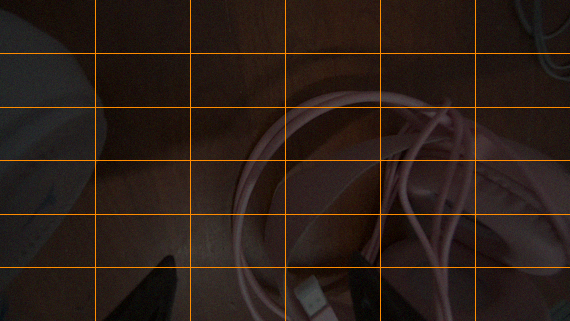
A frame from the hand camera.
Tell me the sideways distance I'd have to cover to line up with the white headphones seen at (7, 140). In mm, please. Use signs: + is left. 63
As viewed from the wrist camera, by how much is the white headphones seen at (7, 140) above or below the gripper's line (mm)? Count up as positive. 63
